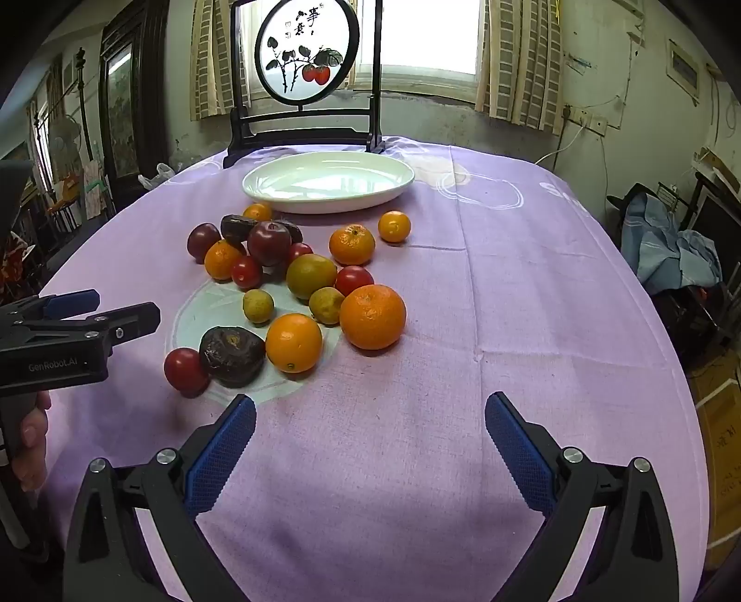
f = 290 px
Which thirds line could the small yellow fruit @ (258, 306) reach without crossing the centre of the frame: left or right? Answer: Left.
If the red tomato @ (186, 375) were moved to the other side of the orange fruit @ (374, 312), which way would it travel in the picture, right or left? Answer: Right.
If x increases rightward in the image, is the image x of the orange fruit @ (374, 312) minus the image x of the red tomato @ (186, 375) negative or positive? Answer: Positive.
